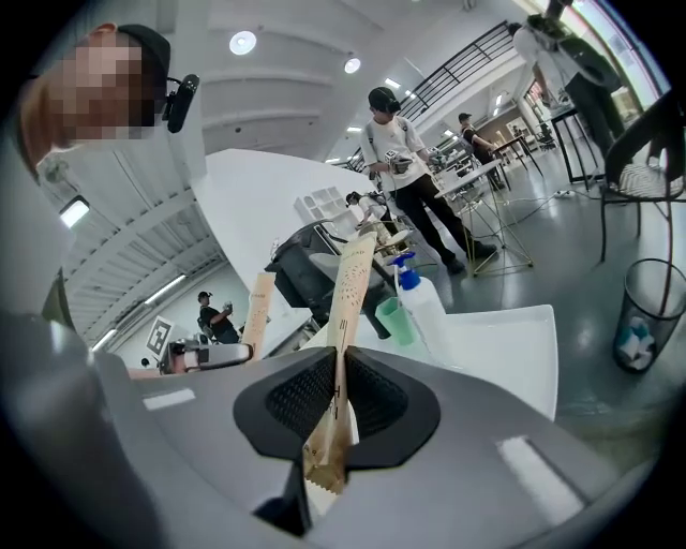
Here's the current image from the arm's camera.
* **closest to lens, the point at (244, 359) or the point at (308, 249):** The point at (244, 359).
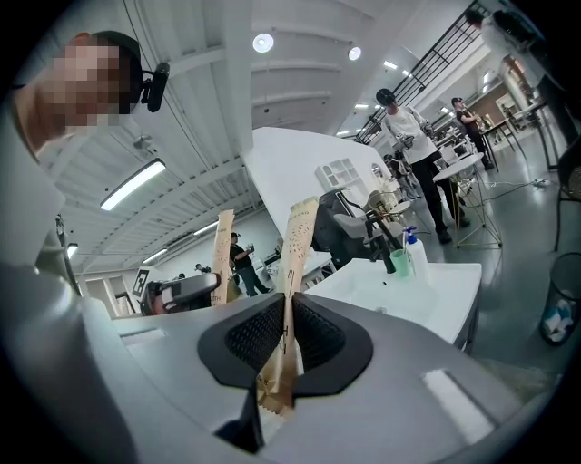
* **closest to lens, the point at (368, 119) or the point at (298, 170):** The point at (298, 170).
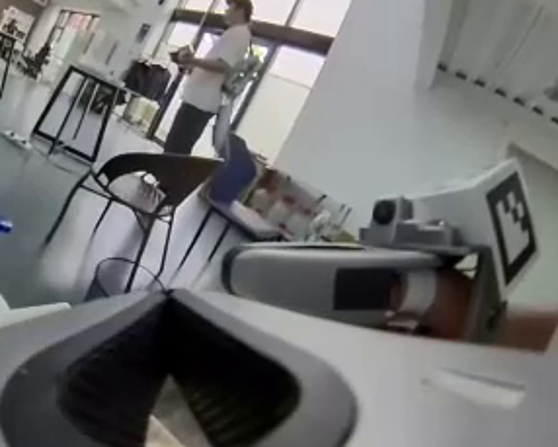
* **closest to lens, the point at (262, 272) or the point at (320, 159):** The point at (262, 272).
